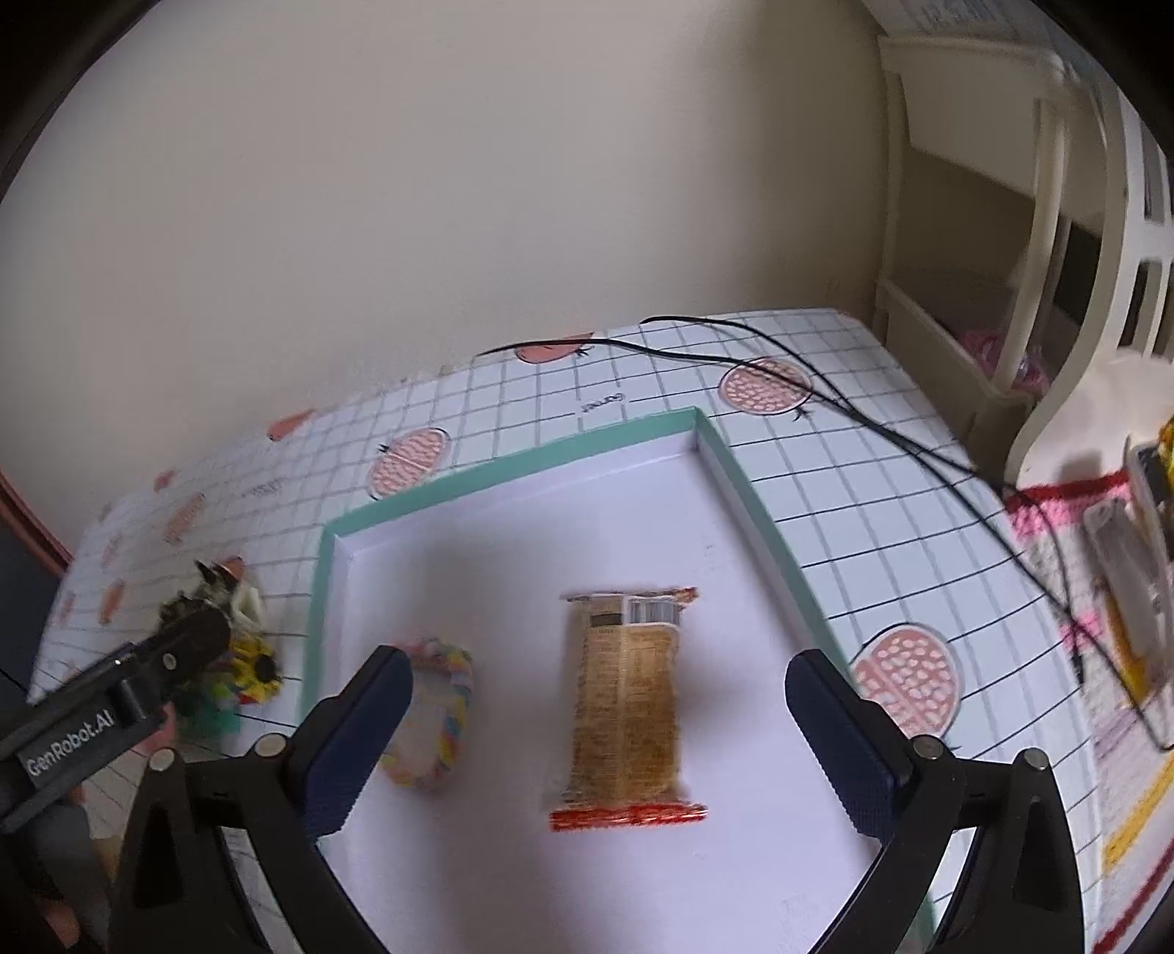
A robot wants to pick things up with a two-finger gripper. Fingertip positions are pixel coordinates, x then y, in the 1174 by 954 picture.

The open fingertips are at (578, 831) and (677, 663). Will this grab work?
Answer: No

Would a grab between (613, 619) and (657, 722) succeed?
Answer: No

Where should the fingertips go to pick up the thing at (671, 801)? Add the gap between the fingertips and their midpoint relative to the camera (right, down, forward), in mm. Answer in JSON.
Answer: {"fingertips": [[558, 721], [706, 707]], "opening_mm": 60, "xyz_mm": [14, 79, 167]}

